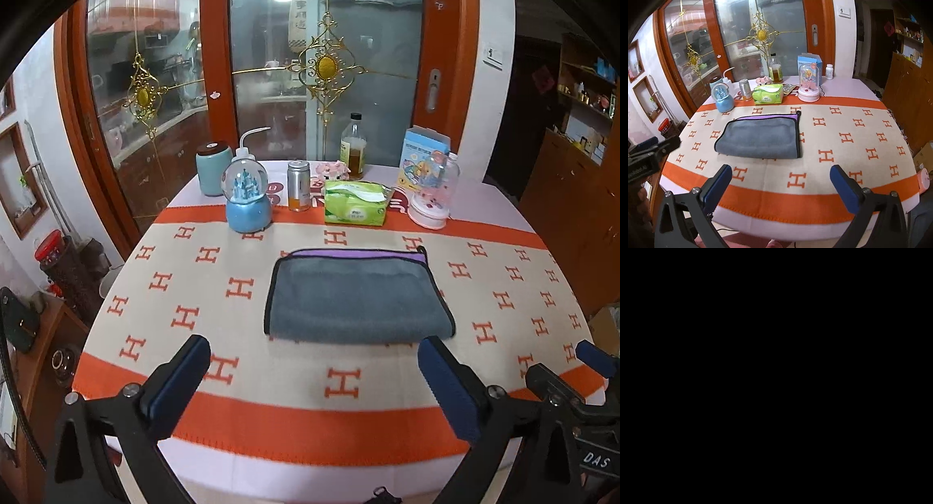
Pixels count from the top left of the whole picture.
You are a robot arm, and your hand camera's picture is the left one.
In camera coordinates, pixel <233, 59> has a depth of 60.8 centimetres.
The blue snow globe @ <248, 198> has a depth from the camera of 49.8 centimetres.
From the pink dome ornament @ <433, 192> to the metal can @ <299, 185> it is 31.0 centimetres.
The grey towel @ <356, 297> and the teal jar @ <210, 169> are 49.4 centimetres apart.
